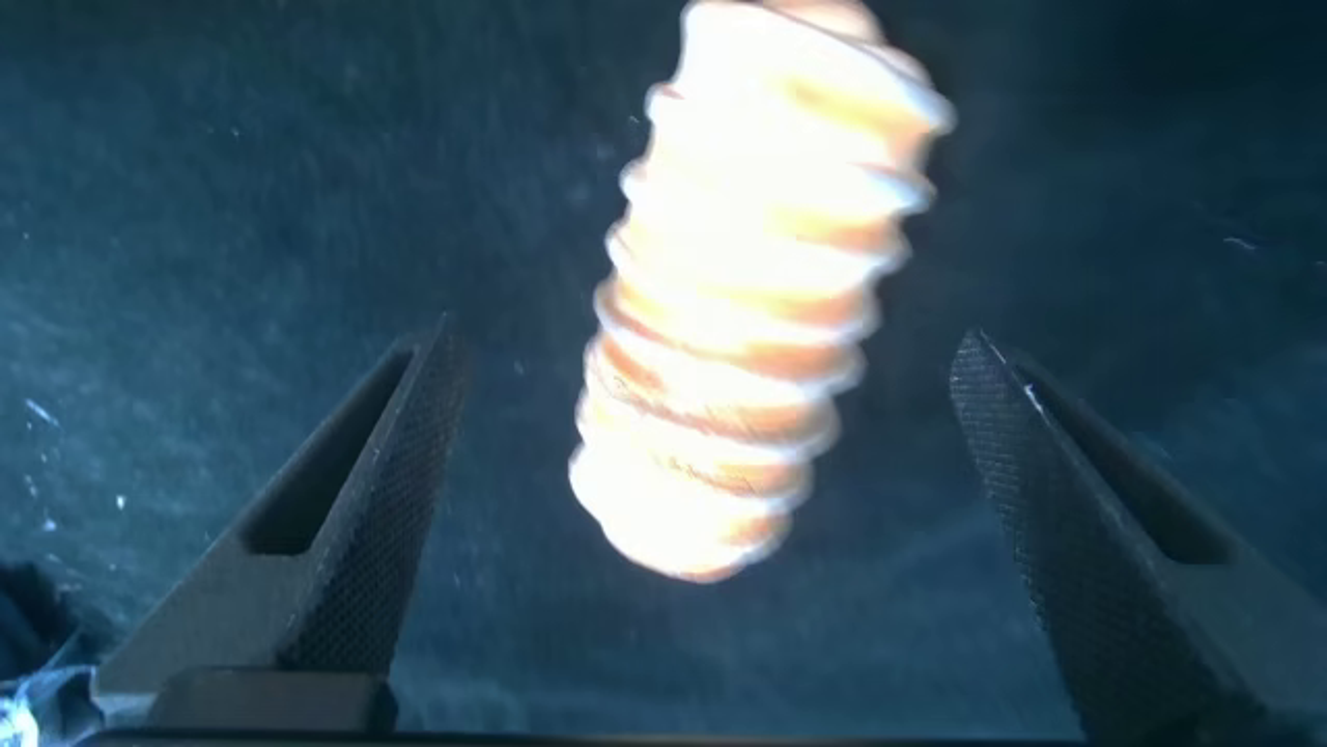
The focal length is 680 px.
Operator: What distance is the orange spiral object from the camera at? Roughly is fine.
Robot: About 0.12 m
